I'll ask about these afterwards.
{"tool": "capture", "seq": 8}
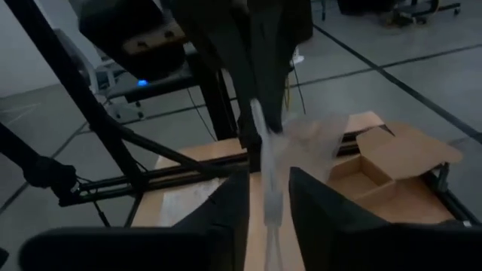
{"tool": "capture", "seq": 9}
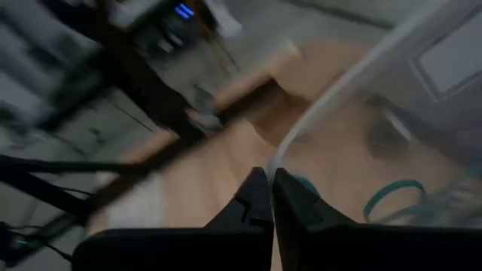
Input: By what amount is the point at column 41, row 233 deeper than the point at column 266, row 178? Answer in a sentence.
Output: The extra depth of the point at column 41, row 233 over the point at column 266, row 178 is 0.61 meters.
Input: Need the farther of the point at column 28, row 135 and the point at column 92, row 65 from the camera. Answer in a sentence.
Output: Looking at the point at column 28, row 135 and the point at column 92, row 65, the one further back is the point at column 28, row 135.
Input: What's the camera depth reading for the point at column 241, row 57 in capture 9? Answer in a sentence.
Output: From where the picture was taken, the point at column 241, row 57 in capture 9 is about 2.40 meters away.
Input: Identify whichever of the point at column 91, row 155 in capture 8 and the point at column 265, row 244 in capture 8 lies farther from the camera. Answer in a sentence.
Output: As for the point at column 91, row 155 in capture 8 and the point at column 265, row 244 in capture 8, the farther away is the point at column 91, row 155 in capture 8.
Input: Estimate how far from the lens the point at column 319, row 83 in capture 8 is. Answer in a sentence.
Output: The distance between the lens and the point at column 319, row 83 in capture 8 is 2.52 meters.
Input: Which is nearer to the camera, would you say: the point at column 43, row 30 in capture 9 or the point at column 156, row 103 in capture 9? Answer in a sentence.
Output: Of the point at column 43, row 30 in capture 9 and the point at column 156, row 103 in capture 9, the camera is closer to the point at column 156, row 103 in capture 9.
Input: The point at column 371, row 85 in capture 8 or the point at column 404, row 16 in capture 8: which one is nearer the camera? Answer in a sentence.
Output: Between the point at column 404, row 16 in capture 8 and the point at column 371, row 85 in capture 8, the nearer to the camera turns out to be the point at column 371, row 85 in capture 8.
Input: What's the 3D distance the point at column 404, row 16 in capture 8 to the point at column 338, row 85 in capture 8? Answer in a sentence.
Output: Going straight from the point at column 404, row 16 in capture 8 to the point at column 338, row 85 in capture 8 covers 1.90 meters.
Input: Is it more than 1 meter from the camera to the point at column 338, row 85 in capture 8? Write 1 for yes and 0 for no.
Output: 1
